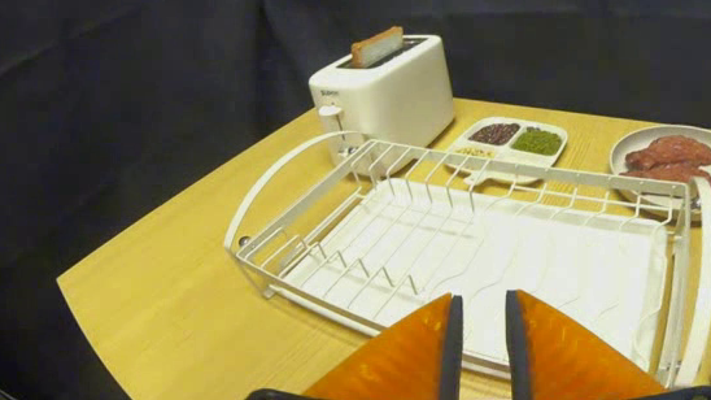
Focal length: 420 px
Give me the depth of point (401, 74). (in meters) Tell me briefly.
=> The camera sees point (401, 74) at a depth of 0.561 m.
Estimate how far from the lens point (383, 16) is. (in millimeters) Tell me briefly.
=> The depth of point (383, 16) is 803 mm.
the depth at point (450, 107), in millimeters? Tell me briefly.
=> The camera sees point (450, 107) at a depth of 690 mm.
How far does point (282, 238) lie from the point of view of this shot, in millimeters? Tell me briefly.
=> In camera coordinates, point (282, 238) has a depth of 520 mm.
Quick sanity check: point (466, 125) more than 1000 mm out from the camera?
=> no
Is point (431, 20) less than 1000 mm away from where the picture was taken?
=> yes
